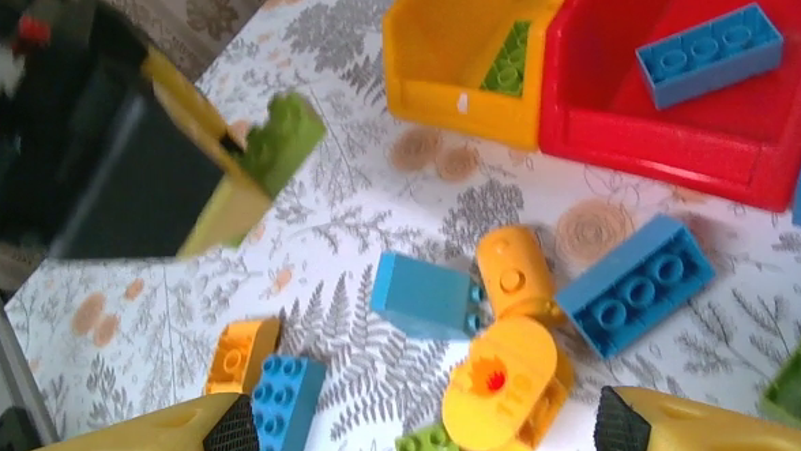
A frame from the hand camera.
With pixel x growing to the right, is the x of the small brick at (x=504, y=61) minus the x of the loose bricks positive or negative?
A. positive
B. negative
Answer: B
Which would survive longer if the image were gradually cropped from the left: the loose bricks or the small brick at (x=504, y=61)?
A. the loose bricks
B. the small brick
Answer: A
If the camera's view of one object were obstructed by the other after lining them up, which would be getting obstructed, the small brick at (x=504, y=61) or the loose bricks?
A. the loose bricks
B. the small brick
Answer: B
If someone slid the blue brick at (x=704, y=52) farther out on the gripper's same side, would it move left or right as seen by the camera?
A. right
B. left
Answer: A
